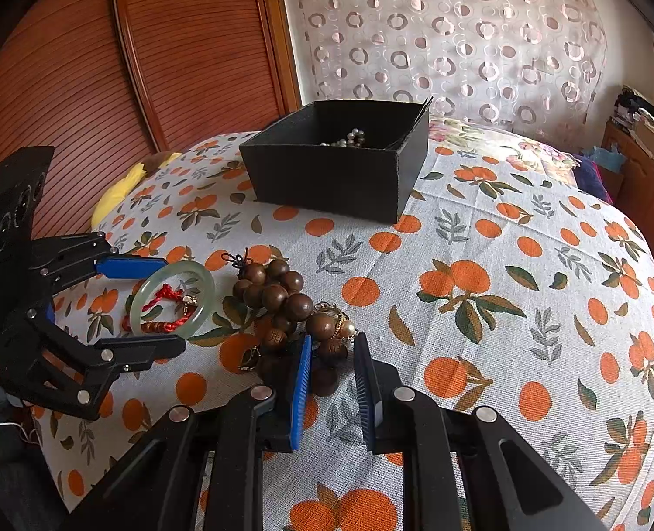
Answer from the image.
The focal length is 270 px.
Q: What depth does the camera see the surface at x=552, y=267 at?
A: 0.14 meters
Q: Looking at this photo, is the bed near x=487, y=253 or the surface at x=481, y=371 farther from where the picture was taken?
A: the bed near x=487, y=253
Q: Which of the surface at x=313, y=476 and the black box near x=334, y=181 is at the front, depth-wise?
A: the surface at x=313, y=476
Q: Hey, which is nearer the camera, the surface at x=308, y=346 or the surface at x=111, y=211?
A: the surface at x=308, y=346
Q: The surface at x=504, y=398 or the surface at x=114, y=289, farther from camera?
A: the surface at x=114, y=289
